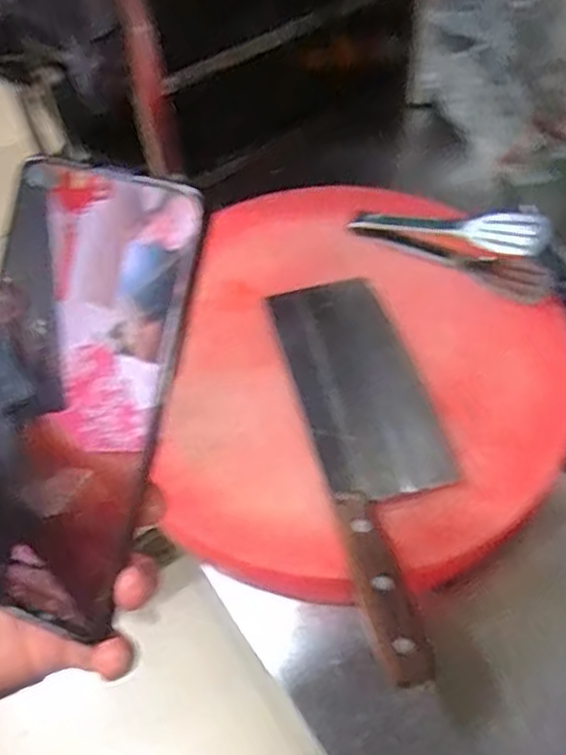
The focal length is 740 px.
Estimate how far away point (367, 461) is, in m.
0.521
